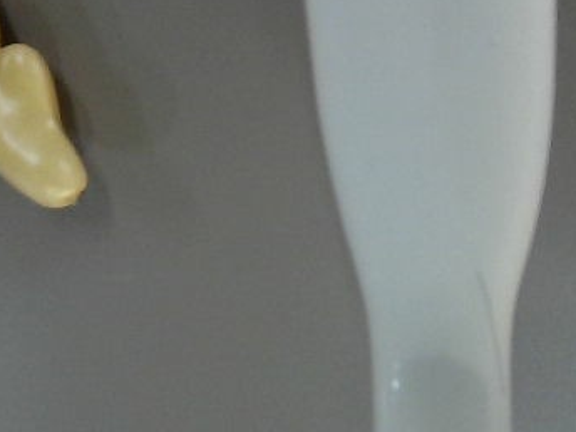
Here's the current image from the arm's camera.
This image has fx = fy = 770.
What distance is the spot at pixel <538, 215> from the camera at, in cm? Answer in JSON.

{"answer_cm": 22.3}

what depth is the spot at pixel <220, 44> at
Measure in cm. Answer in JSON.

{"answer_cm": 23.4}

The spot at pixel <198, 374> is how far from the camera, in cm? Answer in JSON.

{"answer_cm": 27.9}

Not the pixel distance, the real one: how far is the spot at pixel <220, 44> from the spot at pixel <198, 374>, in cm? Answer in JSON.

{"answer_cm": 11.6}

Please report the distance between the lens and the spot at pixel <113, 196>. Measure in cm. Answer in JSON.

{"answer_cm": 26.4}

Tell me if the spot at pixel <108, 295> is nearer to the camera than 10 cm. Answer in JSON.

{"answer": false}

What distance is the spot at pixel <113, 190> from the camera at, in cm? Answer in JSON.

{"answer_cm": 26.3}

Estimate the distance between the camera and the spot at pixel <129, 126>. Measure in cm. Answer in JSON.

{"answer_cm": 25.3}

